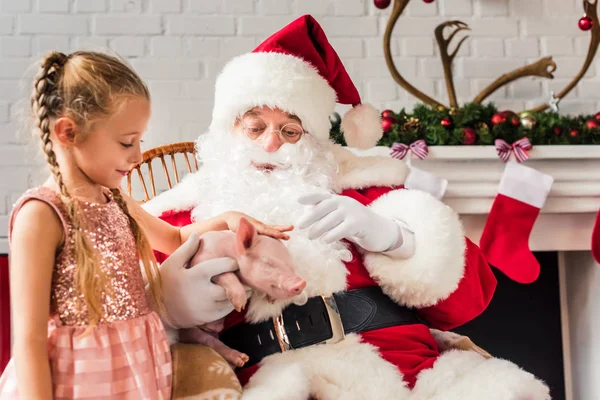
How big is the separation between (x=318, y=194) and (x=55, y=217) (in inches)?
19.3

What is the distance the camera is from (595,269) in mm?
2246

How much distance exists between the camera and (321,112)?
1.55m

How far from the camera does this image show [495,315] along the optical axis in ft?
7.85

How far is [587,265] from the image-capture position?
229 centimetres

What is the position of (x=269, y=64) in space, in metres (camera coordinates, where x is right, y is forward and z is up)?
(-0.07, 1.54, 0.32)

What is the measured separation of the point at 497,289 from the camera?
2.41 metres

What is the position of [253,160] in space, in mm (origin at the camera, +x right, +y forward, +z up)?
(-103, 1445, 88)

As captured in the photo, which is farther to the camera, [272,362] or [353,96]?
[353,96]

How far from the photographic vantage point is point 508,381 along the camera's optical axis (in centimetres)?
119

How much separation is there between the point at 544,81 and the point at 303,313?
1.66m

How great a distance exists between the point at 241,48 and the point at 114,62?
1.35 metres

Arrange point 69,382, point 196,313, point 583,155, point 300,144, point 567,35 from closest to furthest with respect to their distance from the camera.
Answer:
point 69,382
point 196,313
point 300,144
point 583,155
point 567,35

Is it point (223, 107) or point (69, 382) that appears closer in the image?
point (69, 382)

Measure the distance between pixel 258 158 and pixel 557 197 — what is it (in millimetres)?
1104

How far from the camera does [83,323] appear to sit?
103 centimetres

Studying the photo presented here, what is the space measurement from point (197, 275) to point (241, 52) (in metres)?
1.41

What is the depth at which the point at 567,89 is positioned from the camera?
229 cm

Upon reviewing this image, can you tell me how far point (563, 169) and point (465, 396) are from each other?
1.12 metres

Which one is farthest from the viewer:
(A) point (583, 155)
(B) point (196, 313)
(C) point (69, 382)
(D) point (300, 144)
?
(A) point (583, 155)

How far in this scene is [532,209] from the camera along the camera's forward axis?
201cm

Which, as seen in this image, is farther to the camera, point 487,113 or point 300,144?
point 487,113

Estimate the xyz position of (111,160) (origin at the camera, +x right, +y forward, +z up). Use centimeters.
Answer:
(-31, 106, 6)
